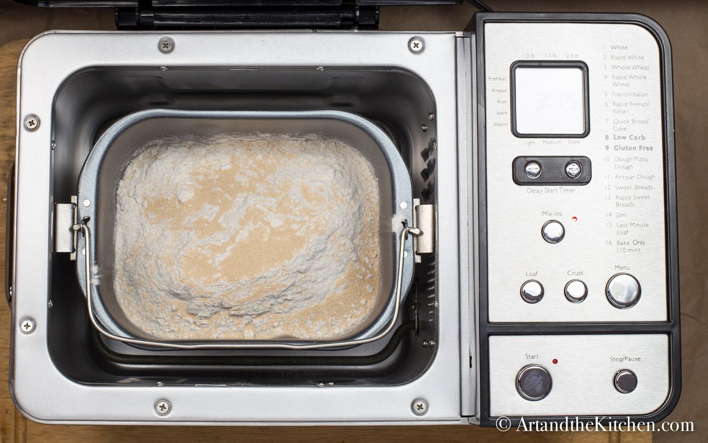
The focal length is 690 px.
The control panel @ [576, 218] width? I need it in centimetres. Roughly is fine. Probably around 11 cm.
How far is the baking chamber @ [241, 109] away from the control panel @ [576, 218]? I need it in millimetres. Roughly 220 mm.
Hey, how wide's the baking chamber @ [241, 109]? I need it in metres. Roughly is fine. The baking chamber @ [241, 109]: about 0.24 m.
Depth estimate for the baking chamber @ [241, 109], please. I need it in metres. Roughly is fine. The baking chamber @ [241, 109] sits about 0.45 m away.
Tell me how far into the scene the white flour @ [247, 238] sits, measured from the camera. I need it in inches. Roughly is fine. That's 17 in.
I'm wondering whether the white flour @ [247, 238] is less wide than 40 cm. yes
